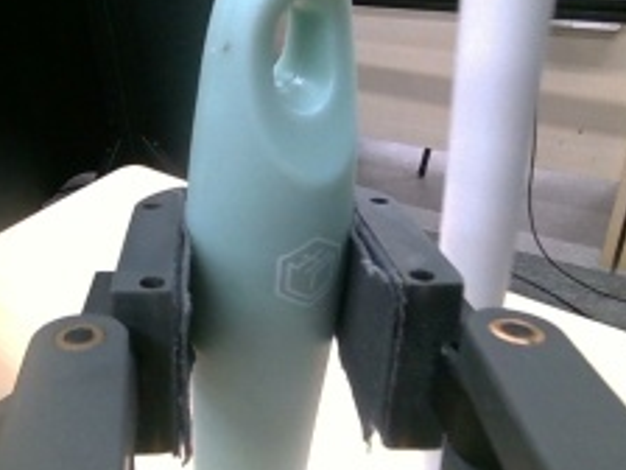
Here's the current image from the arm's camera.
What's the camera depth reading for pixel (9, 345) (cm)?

49.5

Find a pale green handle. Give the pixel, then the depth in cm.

(272, 214), 8.4 cm

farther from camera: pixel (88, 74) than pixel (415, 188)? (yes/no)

No.

